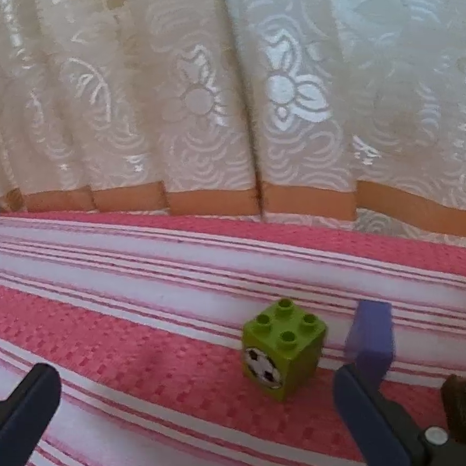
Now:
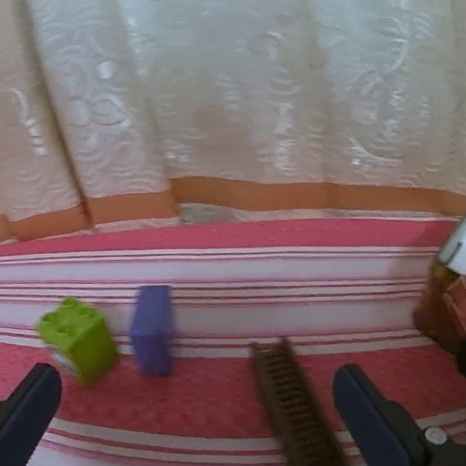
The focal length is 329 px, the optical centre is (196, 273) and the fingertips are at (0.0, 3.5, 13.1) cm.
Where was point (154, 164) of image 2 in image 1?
[347, 163]
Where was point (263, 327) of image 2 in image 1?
[455, 359]
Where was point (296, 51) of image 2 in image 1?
out of view
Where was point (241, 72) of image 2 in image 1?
[443, 87]
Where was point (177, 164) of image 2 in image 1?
[362, 166]
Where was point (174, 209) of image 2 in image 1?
[353, 213]
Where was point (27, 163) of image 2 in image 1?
[205, 132]
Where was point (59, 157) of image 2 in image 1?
[243, 132]
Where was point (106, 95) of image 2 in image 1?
[313, 78]
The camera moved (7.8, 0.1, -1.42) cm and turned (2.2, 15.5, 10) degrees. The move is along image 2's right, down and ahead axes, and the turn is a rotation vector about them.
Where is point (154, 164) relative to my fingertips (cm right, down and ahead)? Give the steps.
In image 1: (347, 163)
Lens distortion: too large to triangulate
Depth by eye ≈ 28.5 cm
Right of the camera ≈ -3.8 cm
Down from the camera ≈ -9.8 cm
Offset = (right, down, depth) - fingertips = (-3.8, -9.8, 28.5) - (0.0, 3.5, 13.1) = (-3.8, -13.3, 15.4) cm
Between the fingers? no
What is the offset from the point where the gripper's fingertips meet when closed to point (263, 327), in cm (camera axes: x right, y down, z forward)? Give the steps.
In image 1: (455, 359)
Lens distortion: too large to triangulate
Depth by eye ≈ 21.1 cm
Right of the camera ≈ 4.4 cm
Down from the camera ≈ 3.6 cm
Offset = (right, down, depth) - fingertips = (4.4, 3.6, 21.1) - (0.0, 3.5, 13.1) = (4.4, 0.1, 8.0) cm
Between the fingers? no
